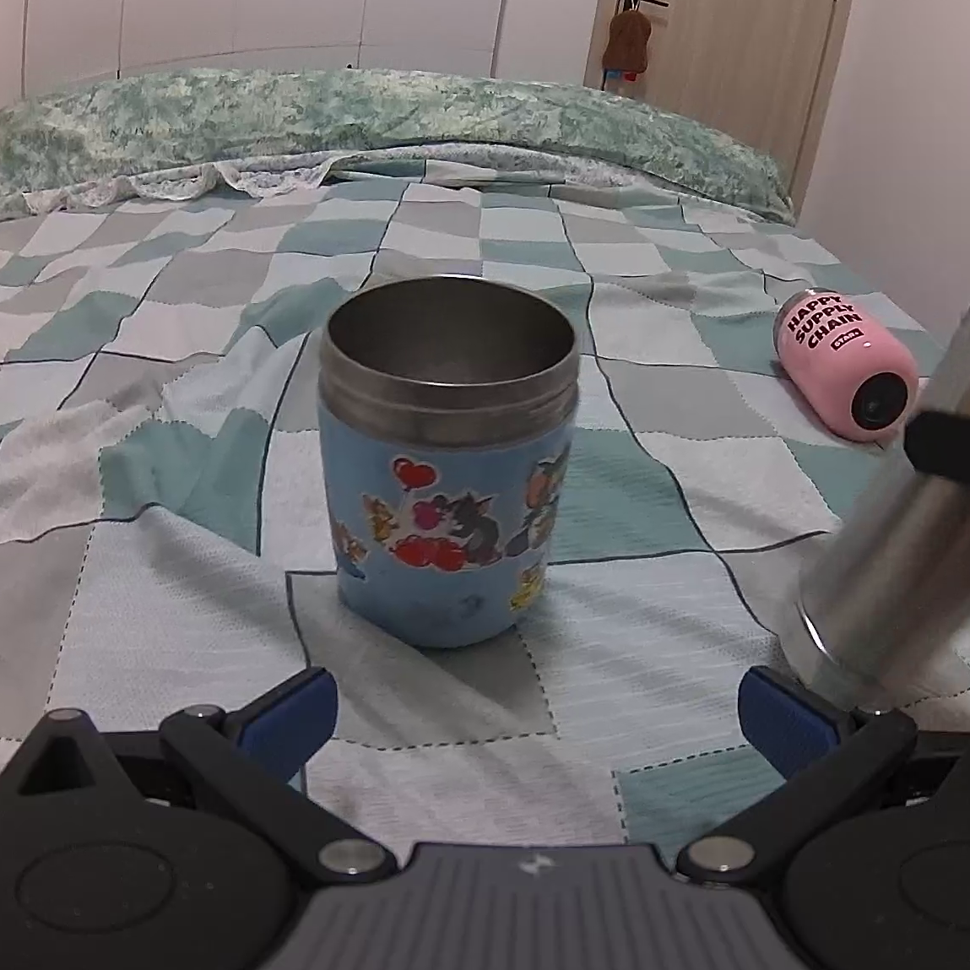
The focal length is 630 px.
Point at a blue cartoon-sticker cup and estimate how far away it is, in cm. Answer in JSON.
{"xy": [450, 478], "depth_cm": 17.0}
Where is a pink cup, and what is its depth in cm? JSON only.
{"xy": [846, 364], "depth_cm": 37.7}
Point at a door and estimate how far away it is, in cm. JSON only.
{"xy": [720, 64], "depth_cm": 171.5}
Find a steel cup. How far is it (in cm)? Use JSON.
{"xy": [956, 503], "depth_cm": 14.6}
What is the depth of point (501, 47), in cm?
161.6
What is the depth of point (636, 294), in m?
0.520
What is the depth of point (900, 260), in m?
1.683
